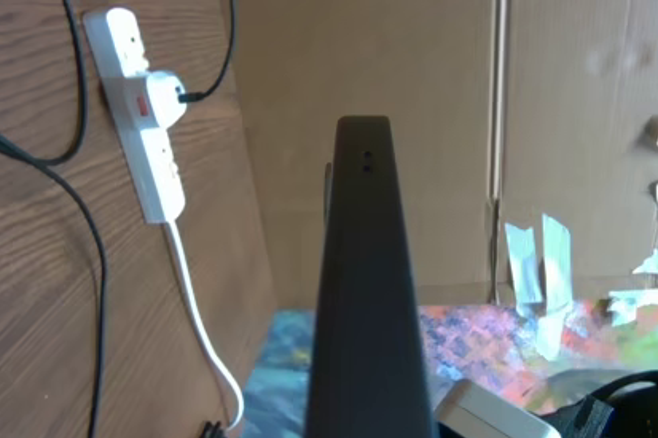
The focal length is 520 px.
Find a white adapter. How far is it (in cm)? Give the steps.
Position in the image: (141, 89)
Endpoints: (115, 121), (179, 101)
Size in pixels = sqrt((179 - 115)**2 + (121 - 101)**2) = 67 px
Real size ~ 6.4 cm
Depth = focal length * real size / size in pixels = 520 * 6.4 / 67 = 49.7 cm
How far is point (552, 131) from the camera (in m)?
0.895
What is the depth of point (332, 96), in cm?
88.0
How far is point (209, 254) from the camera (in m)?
0.728
